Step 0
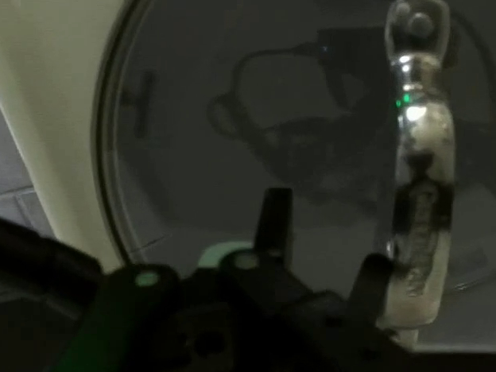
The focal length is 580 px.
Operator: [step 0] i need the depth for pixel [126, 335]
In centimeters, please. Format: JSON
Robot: {"result_cm": 10.0}
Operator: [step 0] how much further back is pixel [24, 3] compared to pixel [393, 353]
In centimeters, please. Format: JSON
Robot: {"result_cm": 17.9}
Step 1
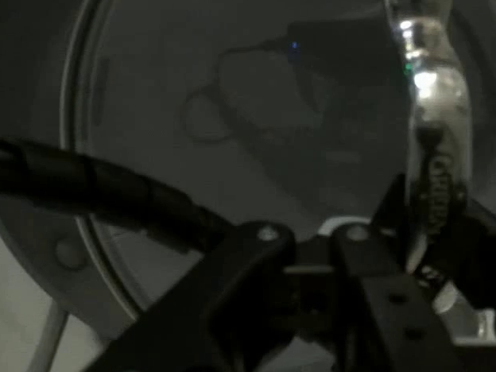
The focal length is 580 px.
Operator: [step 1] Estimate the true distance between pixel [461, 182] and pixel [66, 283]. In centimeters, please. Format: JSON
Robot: {"result_cm": 18.7}
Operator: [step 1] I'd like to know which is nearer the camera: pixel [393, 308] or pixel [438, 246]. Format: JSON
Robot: {"result": "pixel [393, 308]"}
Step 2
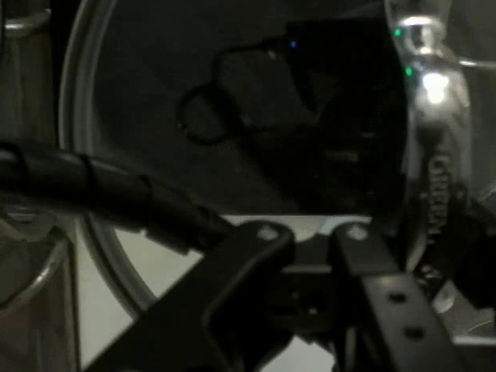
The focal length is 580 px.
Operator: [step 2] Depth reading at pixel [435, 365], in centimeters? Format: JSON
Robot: {"result_cm": 7.8}
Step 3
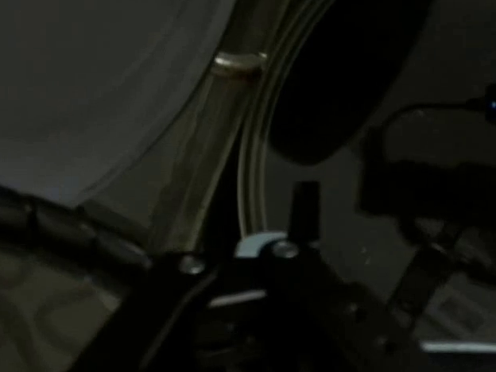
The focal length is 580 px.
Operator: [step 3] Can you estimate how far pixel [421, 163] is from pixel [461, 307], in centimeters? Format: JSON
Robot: {"result_cm": 5.7}
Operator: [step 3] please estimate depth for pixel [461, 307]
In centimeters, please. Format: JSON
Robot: {"result_cm": 20.9}
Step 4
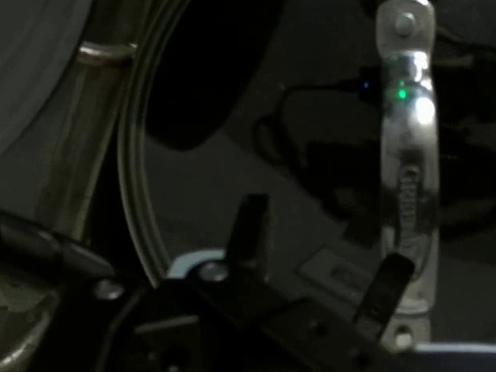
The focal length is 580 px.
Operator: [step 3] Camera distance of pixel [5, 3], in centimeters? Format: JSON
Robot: {"result_cm": 19.5}
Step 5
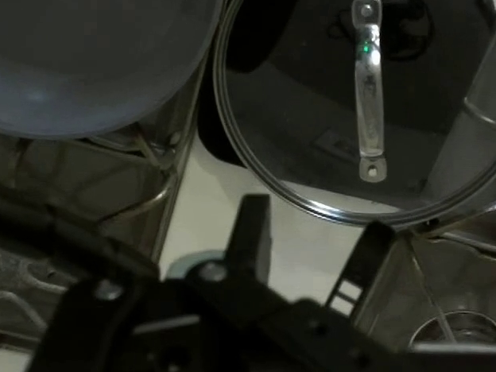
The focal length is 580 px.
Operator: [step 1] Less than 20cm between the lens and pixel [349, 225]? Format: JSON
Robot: {"result": true}
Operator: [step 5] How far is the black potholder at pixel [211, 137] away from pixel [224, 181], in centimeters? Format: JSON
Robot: {"result_cm": 4.0}
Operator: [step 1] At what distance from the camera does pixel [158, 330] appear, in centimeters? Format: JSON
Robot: {"result_cm": 9.9}
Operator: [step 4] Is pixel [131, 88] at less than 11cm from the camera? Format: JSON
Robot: {"result": false}
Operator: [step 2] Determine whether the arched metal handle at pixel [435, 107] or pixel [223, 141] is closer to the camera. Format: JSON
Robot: {"result": "arched metal handle at pixel [435, 107]"}
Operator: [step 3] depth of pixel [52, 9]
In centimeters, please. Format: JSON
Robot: {"result_cm": 19.0}
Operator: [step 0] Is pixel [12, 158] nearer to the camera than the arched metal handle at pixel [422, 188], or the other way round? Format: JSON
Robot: {"result": "arched metal handle at pixel [422, 188]"}
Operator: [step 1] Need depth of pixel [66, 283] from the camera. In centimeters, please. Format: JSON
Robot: {"result_cm": 26.8}
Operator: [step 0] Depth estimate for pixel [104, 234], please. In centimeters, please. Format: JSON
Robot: {"result_cm": 30.3}
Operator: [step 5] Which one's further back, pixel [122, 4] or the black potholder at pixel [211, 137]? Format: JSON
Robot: {"result": "black potholder at pixel [211, 137]"}
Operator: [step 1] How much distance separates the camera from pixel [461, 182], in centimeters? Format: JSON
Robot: {"result_cm": 14.2}
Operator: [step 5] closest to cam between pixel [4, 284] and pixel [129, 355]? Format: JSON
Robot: {"result": "pixel [129, 355]"}
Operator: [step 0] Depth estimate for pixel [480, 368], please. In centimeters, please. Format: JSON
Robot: {"result_cm": 8.8}
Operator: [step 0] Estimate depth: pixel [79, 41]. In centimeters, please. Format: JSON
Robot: {"result_cm": 26.8}
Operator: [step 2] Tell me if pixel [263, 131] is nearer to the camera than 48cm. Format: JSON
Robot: {"result": true}
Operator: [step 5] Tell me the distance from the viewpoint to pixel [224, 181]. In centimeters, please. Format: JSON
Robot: {"result_cm": 44.0}
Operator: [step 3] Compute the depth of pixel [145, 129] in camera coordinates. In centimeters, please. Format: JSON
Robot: {"result_cm": 15.7}
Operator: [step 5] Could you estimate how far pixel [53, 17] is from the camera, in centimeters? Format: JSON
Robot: {"result_cm": 35.5}
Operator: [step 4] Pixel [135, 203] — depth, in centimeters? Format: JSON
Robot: {"result_cm": 22.8}
